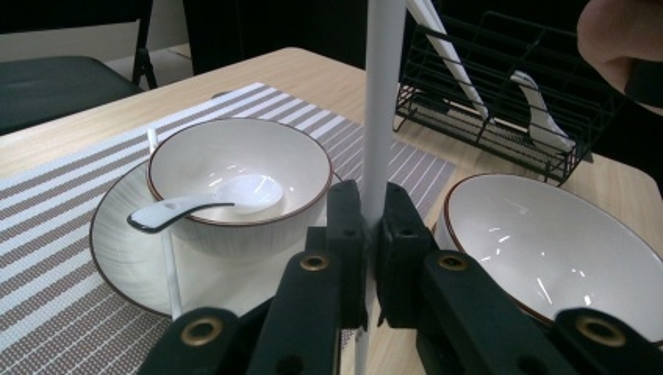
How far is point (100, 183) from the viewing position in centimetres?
28.9

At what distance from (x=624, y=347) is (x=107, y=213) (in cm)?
26.8

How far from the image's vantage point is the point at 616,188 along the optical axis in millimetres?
413

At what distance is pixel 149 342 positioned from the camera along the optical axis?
196 mm

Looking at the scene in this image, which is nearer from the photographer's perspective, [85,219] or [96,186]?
[85,219]

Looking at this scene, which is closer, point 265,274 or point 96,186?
point 265,274

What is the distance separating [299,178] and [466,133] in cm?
27.8

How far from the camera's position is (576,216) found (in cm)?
21.5

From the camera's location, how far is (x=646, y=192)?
1.363 ft

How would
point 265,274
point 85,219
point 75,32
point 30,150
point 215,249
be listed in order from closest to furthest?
point 215,249
point 265,274
point 85,219
point 30,150
point 75,32

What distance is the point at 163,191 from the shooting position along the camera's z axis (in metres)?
0.20

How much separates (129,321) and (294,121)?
0.923 ft

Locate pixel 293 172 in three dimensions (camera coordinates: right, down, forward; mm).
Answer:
(-30, -11, 262)

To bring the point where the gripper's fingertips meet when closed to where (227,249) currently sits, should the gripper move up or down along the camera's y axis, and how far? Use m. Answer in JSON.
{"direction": "down", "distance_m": 0.027}

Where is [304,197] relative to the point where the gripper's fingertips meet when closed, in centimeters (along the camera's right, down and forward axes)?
(-3.0, 0.0, 13.4)

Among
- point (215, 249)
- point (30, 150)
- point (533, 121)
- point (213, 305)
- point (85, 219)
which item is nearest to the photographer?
point (215, 249)

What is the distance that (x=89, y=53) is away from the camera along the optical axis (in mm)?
1358

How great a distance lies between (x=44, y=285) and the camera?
0.21 meters

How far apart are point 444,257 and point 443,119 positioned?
41.5 centimetres

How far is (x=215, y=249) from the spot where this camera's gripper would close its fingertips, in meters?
0.11

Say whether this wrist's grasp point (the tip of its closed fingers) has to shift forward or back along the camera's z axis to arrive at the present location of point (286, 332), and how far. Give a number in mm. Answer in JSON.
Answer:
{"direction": "back", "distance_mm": 61}

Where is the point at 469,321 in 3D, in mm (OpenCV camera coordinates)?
(22, 22, 55)

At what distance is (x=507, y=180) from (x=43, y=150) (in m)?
0.39

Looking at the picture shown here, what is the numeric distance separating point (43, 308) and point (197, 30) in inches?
53.11

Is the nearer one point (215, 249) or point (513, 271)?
point (215, 249)

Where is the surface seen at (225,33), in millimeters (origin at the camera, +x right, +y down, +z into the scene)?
(-435, -632, 1386)

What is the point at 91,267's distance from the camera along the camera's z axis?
0.23m
